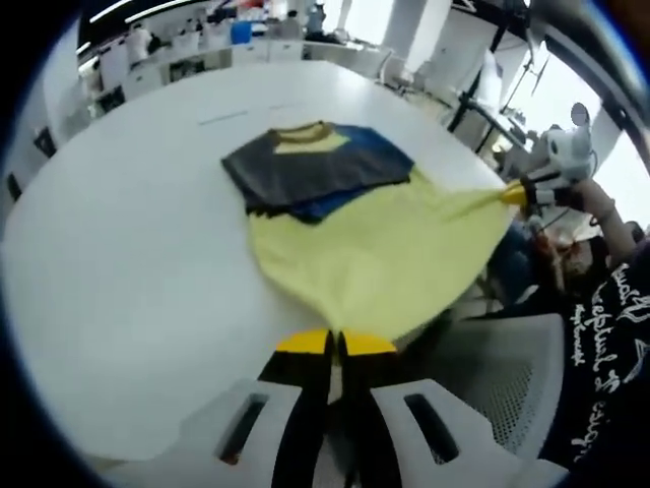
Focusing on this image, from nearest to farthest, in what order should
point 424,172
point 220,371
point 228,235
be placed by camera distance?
1. point 220,371
2. point 228,235
3. point 424,172

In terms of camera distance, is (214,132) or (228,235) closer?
(228,235)

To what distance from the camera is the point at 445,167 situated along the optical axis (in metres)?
0.452

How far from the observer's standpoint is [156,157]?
0.304 m

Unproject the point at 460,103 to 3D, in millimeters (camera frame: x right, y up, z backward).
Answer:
(567, 603, -696)

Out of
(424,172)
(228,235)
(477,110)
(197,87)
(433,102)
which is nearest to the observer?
(228,235)

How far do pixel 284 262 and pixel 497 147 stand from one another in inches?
114.42

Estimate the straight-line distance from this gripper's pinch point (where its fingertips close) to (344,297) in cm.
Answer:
8.6

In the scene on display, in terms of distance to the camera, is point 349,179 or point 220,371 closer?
point 220,371

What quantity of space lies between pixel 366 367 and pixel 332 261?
6.56 inches

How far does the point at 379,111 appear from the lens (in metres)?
0.561

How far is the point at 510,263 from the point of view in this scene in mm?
697

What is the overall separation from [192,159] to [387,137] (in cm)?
42.6

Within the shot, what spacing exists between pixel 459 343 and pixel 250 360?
0.226m

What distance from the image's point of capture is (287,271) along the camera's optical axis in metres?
0.233

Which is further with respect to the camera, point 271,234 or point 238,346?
point 271,234

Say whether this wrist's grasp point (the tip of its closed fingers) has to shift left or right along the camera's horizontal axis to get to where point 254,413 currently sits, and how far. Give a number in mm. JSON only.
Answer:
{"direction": "left", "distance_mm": 23}

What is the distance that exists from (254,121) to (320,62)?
2.777 feet

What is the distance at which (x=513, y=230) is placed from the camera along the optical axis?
2.383 ft

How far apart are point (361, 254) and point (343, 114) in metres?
0.422

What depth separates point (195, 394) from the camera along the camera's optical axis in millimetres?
142

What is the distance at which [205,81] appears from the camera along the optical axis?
563 millimetres

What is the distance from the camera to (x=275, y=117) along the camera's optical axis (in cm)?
43.1

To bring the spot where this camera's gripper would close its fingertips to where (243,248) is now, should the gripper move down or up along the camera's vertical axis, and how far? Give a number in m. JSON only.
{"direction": "up", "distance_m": 0.039}

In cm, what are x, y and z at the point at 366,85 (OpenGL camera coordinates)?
(13.5, 62.7, -71.9)

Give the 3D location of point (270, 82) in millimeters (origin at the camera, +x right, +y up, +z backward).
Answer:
(-215, 536, -579)

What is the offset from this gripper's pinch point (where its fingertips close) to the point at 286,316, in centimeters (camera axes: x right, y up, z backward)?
(-4.6, -3.1, -8.9)
